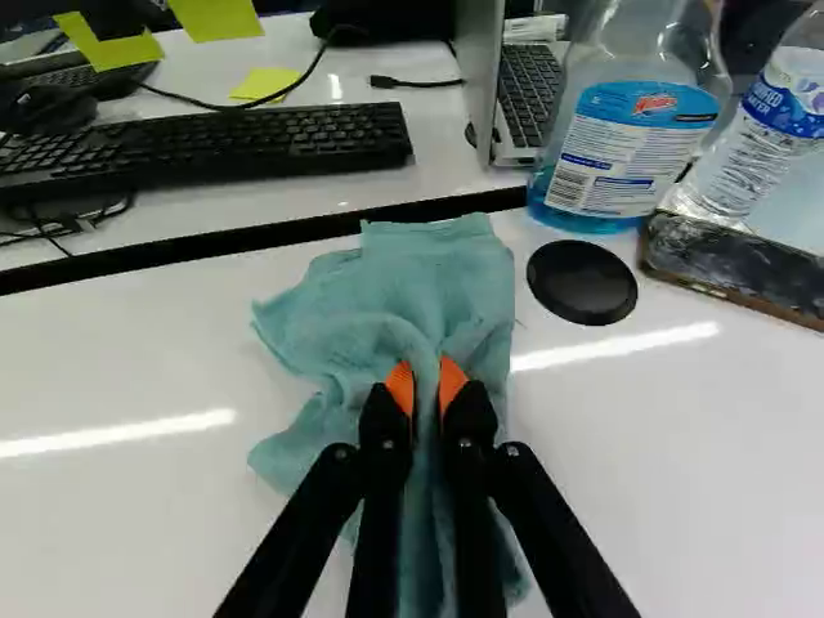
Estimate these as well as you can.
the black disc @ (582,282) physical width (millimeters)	92
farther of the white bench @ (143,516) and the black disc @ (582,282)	black disc
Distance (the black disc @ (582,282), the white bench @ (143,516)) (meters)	0.34
